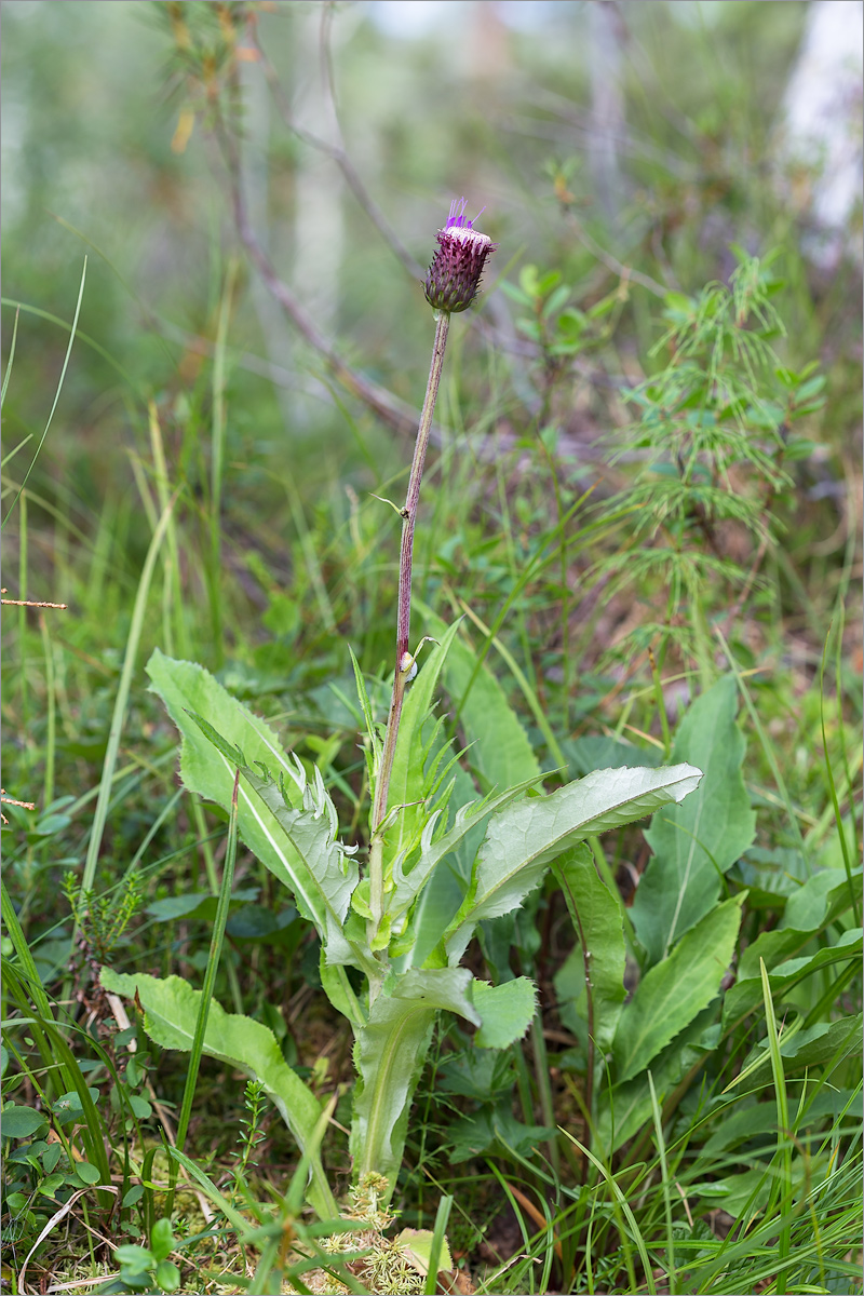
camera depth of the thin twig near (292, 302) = 75 centimetres.
